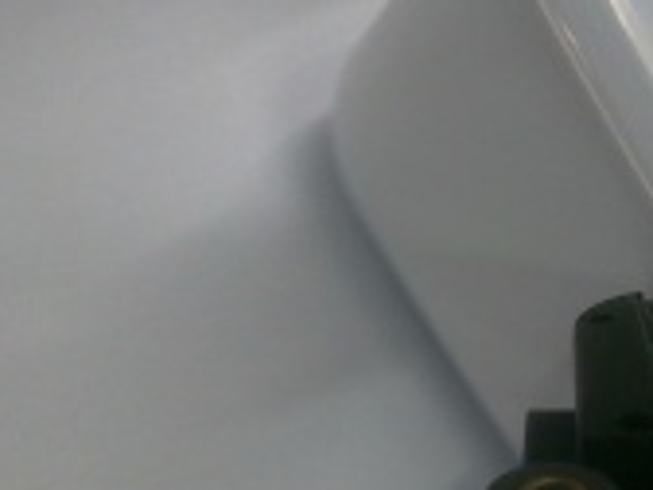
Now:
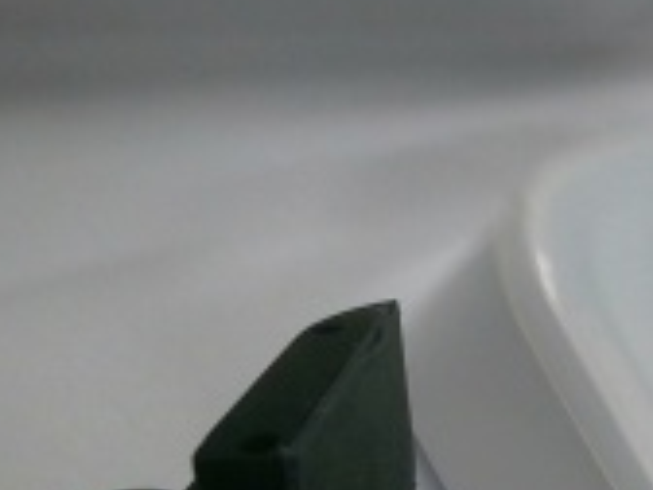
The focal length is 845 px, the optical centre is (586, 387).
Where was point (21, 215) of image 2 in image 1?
out of view
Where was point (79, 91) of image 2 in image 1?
out of view
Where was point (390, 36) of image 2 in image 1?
out of view
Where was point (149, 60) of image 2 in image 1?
out of view
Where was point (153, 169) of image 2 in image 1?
out of view
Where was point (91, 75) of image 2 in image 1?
out of view
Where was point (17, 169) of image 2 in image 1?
out of view
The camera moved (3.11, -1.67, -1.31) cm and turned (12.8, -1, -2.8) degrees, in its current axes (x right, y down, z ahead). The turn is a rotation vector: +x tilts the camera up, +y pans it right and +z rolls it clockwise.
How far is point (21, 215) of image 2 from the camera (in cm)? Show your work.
In image 1: out of view, so can't triangulate
Depth by eye ≈ 15.4 cm
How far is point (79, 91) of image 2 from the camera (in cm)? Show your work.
In image 1: out of view, so can't triangulate
Depth by eye ≈ 17.1 cm
